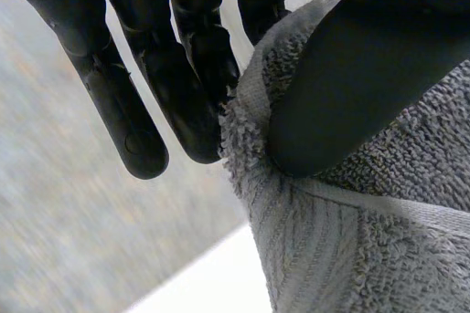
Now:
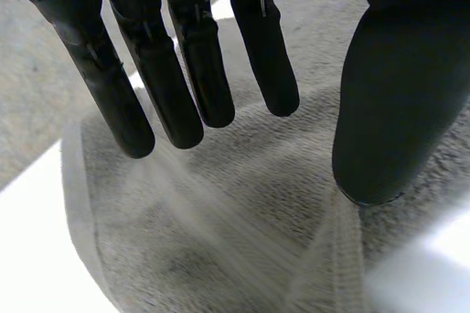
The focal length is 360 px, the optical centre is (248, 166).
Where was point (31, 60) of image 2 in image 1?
[190, 196]
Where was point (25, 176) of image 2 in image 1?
[166, 292]
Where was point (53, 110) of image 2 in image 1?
[197, 236]
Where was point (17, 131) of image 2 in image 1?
[167, 251]
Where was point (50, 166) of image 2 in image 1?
[191, 293]
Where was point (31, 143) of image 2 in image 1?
[175, 262]
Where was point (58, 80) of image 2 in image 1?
[206, 212]
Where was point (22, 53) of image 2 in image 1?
[185, 190]
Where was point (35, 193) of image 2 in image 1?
out of view
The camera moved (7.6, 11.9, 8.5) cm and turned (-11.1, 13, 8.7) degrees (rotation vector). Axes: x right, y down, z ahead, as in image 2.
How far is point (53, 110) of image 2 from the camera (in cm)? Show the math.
Same point in image 1: (197, 236)
Lens distortion: small
With the camera's turn undone = (197, 236) rotated by (11.1, -13, -8.7) degrees = (118, 181)
Parallax in y = 181 - 110 = 71 px
Pixels from centre = 181 - 166 = 15 px
Depth = (focal length * move down - pixels from centre * move ahead) / parallax = (360 * 11.9 - 15 * 8.5) / 71 = (4284 - 127.5) / 71 = 4156.5 / 71 = 58.5 cm
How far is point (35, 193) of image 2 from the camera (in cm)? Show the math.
Same point in image 1: out of view, so can't triangulate
Estimated depth ~ 46.7 cm
